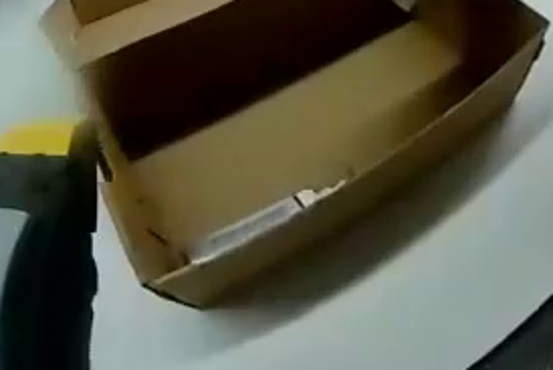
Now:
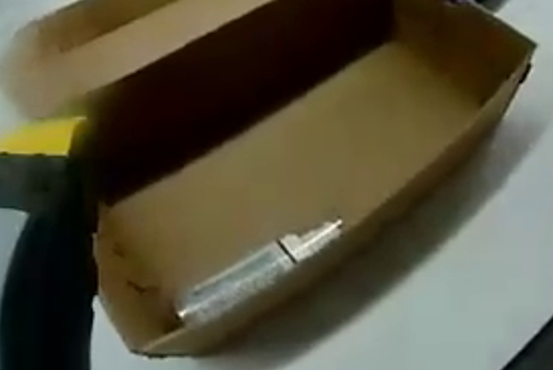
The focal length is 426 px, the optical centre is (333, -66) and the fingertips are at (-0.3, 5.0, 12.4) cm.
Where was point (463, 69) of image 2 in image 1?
[479, 44]
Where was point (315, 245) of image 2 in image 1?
[330, 198]
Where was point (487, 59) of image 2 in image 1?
[502, 35]
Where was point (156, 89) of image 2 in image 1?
[186, 49]
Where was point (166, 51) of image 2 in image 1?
[200, 12]
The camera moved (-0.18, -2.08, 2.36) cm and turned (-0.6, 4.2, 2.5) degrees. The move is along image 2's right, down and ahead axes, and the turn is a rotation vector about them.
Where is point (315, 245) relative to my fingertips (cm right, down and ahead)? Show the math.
In image 1: (330, 198)
Lens distortion: too large to triangulate
Depth by eye ≈ 20.1 cm
Right of the camera ≈ -1.0 cm
Down from the camera ≈ 18.2 cm
From the fingertips = (right, down, depth) - fingertips = (-1.0, 18.2, 20.1) - (-0.3, 5.0, 12.4) = (-0.7, 13.2, 7.7) cm
Between the fingers? no
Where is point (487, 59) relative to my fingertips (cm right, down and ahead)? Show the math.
In image 1: (502, 35)
Lens distortion: large, but it has little effect on this depth
With the camera's turn undone = (502, 35) rotated by (0.6, -4.2, -2.5) degrees = (470, 21)
Disparity in y = 21 - 59 = -38 px
Pixels from centre = 21 - (-66) = 87 px
Depth = (focal length * move down - pixels from centre * move ahead) / disparity = (426 * (-2.08) - 87 * 2.36) / (-38) = (-886.08 - 205.32) / (-38) = -1091.4 / (-38) = 28.7 cm
Right of the camera ≈ 11.2 cm
Down from the camera ≈ 9.1 cm
From the fingertips = (right, down, depth) - fingertips = (11.2, 9.1, 28.7) - (-0.3, 5.0, 12.4) = (11.5, 4.1, 16.3) cm
Between the fingers? no
